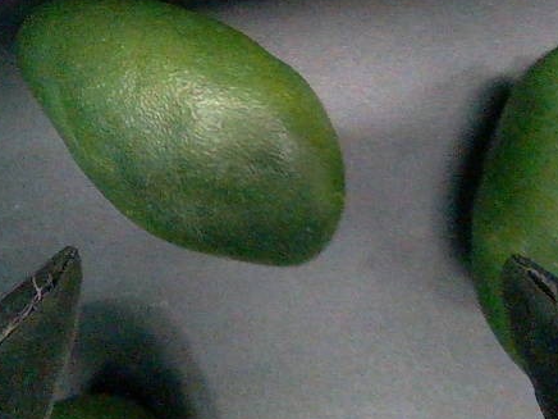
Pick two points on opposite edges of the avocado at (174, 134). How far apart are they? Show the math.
Actual size ≈ 5.2 cm
Edge pixels: (123, 212), (241, 34)
Size in the image = √((241 − 123)² + (212 − 34)²) = 214 px
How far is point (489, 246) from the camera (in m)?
0.136
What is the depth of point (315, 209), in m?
0.117
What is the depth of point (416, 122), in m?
0.164
